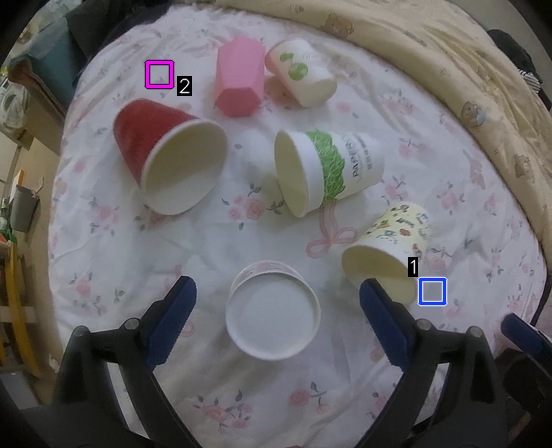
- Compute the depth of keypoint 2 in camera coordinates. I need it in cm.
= 23.6
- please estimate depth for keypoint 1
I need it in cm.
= 17.5
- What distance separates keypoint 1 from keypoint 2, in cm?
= 47.1
